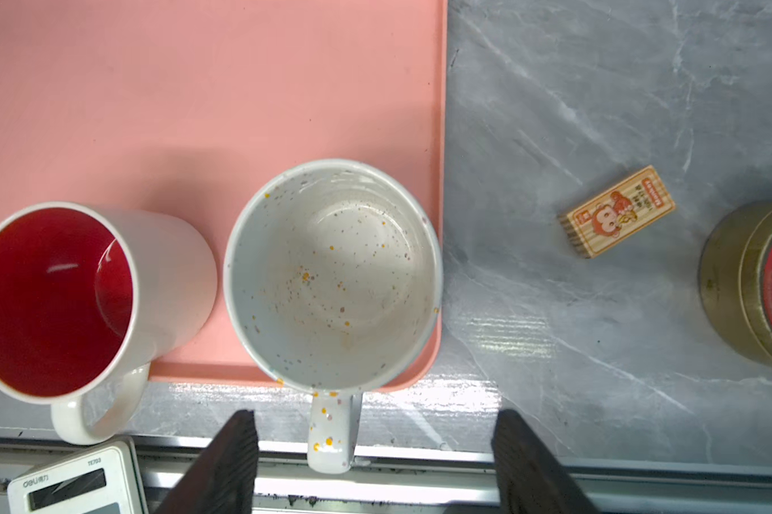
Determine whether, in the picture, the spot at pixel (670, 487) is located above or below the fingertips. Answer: Below.
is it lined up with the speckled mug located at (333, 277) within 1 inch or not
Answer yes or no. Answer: No.
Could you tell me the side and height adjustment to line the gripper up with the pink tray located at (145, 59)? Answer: Left 6.3 inches, then up 2.2 inches.
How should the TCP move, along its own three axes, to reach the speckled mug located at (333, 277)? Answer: Left 1.1 inches, then down 2.2 inches, then forward 5.4 inches.
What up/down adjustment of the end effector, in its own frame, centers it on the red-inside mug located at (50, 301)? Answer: Down 1.9 inches.
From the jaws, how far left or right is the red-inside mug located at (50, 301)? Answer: Left 7.1 inches.
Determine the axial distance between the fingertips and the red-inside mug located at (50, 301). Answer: 4.3 inches.
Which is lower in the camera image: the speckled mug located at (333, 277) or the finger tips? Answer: The finger tips.
